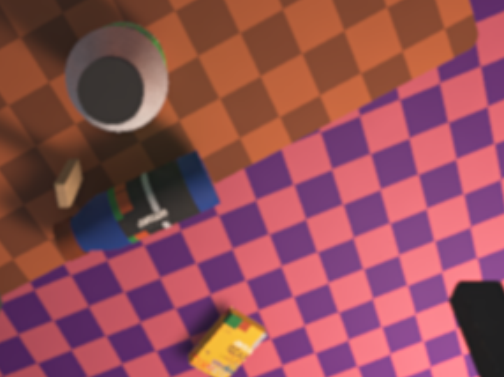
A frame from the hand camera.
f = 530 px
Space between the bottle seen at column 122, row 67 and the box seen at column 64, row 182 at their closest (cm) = 5.0
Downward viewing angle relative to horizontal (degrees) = 69
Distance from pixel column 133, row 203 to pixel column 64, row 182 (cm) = 4.9
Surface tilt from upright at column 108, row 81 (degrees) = 90
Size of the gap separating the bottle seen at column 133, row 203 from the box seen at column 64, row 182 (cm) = 1.2
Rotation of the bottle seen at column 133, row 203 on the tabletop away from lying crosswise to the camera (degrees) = 22
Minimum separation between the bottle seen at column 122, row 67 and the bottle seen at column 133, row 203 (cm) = 4.4
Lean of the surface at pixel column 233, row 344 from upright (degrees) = 90
